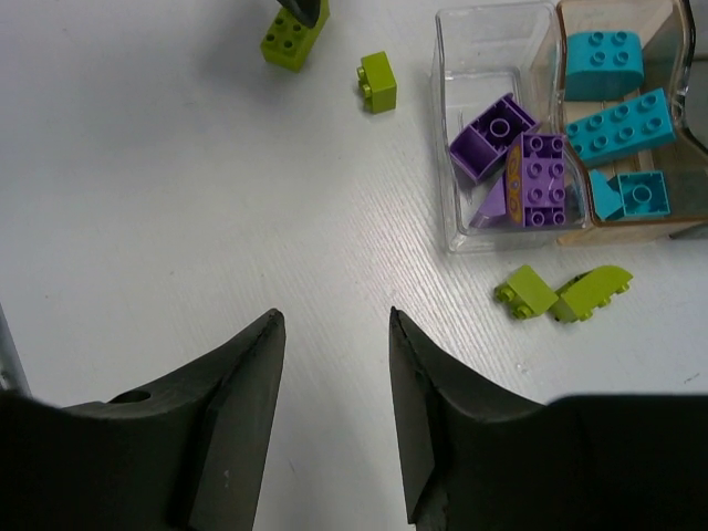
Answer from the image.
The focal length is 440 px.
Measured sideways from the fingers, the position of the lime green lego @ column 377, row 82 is 2.2cm right.
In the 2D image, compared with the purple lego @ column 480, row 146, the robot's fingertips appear lower.
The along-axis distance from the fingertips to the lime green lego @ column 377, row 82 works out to 23.3cm.
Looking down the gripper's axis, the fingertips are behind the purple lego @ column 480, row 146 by 17.5cm.
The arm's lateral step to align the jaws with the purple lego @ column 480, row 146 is 9.3cm right.
